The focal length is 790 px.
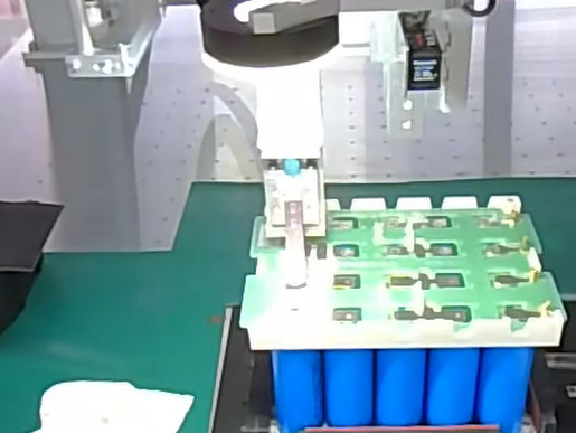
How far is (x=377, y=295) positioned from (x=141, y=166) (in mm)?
1304

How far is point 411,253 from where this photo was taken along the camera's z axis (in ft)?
2.229

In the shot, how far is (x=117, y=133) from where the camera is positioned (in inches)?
70.06

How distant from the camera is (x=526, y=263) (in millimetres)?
649

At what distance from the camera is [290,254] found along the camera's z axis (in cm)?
64.8

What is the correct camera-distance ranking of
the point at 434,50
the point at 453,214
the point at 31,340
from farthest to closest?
the point at 31,340 > the point at 453,214 > the point at 434,50

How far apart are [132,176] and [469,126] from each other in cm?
90.7

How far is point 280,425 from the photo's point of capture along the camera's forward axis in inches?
26.36

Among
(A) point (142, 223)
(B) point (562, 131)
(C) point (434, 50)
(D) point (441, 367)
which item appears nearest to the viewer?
(C) point (434, 50)

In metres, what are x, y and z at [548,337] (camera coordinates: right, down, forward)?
(0.194, 0.090, 0.579)

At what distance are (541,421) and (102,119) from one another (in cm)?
131.3

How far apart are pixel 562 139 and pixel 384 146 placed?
26.8cm

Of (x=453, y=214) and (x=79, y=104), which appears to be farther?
(x=79, y=104)

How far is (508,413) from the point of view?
0.643 metres

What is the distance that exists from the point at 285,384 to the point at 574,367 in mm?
274

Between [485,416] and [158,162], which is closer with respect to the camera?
[485,416]

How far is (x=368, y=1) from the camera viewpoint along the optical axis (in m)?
0.400

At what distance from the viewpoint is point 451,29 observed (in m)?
0.510

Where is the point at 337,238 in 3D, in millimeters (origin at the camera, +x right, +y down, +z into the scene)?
(43, 20, 690)

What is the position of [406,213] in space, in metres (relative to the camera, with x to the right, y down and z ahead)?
(0.108, -0.003, 0.717)

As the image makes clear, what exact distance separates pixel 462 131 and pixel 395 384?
62.4cm

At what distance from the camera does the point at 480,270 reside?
0.648 meters

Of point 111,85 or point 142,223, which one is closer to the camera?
point 111,85
